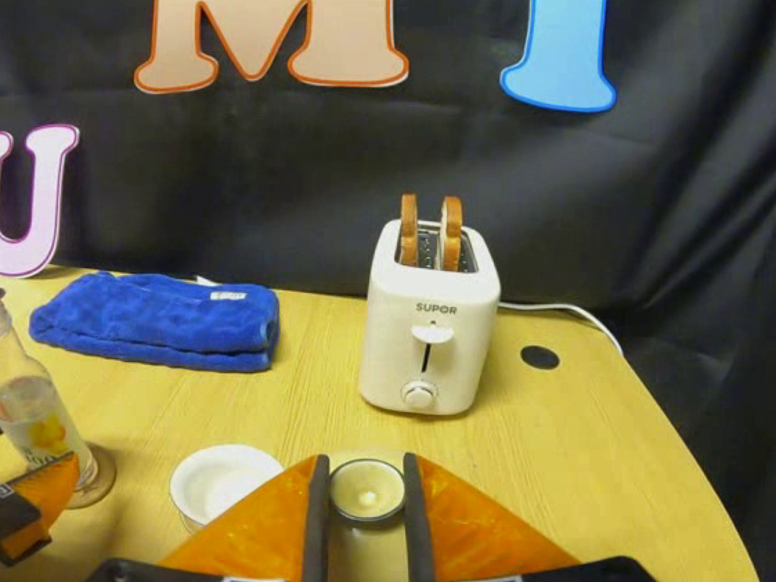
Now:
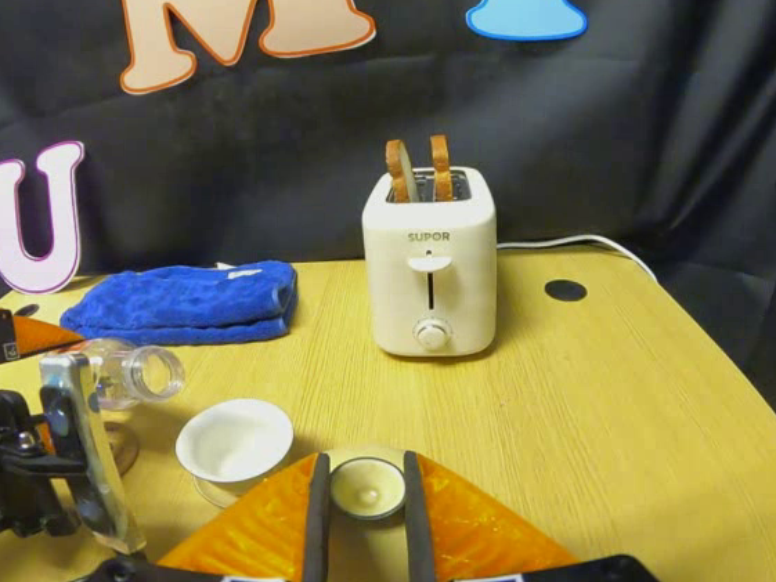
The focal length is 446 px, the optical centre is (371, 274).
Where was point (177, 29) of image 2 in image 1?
[206, 32]
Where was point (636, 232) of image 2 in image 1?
[612, 307]
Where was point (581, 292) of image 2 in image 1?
[554, 361]
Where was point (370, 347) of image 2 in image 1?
[352, 394]
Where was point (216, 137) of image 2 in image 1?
[221, 151]
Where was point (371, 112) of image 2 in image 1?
[384, 153]
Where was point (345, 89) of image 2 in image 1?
[363, 126]
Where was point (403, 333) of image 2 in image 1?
[390, 390]
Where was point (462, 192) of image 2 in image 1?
[466, 258]
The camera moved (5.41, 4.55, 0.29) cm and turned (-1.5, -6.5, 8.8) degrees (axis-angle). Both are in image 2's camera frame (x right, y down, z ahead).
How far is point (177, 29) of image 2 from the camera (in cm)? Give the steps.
Same point in image 1: (206, 32)
Lens distortion: too large to triangulate
Depth ≈ 51.9 cm
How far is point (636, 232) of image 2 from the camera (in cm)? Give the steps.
Same point in image 1: (612, 307)
Lens distortion: too large to triangulate
Depth ≈ 56.3 cm
